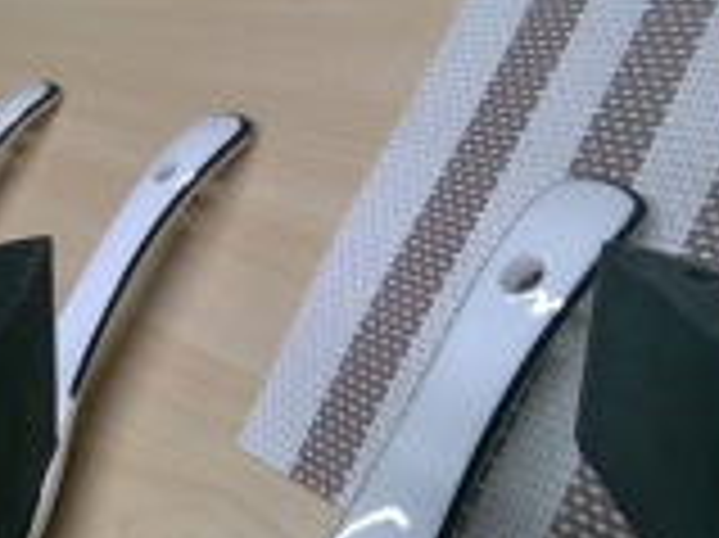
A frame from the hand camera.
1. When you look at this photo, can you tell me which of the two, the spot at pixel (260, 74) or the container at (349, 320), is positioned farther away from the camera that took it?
not in this picture
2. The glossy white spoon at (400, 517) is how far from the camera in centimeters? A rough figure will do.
14
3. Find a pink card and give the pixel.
not in the image
